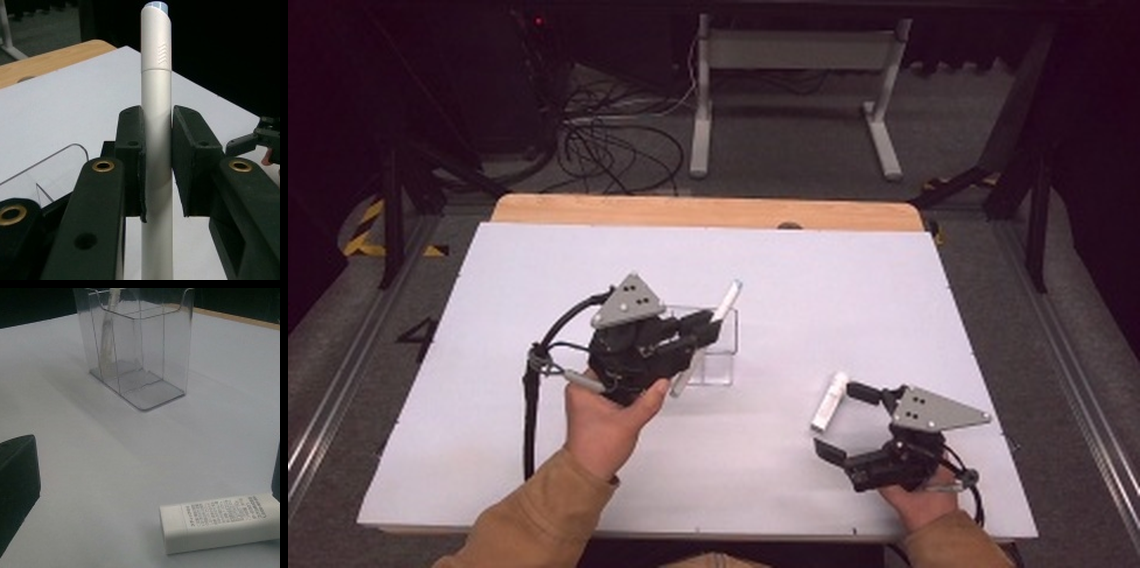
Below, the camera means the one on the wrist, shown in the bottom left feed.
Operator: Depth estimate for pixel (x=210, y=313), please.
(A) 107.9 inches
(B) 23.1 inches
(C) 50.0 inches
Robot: B
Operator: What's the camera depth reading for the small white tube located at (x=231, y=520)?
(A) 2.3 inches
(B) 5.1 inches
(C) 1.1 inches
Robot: B
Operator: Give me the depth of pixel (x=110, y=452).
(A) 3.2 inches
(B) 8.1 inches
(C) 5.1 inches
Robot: B
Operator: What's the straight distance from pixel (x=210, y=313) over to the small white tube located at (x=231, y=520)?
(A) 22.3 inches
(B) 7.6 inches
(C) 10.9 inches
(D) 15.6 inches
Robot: A
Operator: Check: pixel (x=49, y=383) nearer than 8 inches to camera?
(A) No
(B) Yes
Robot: A
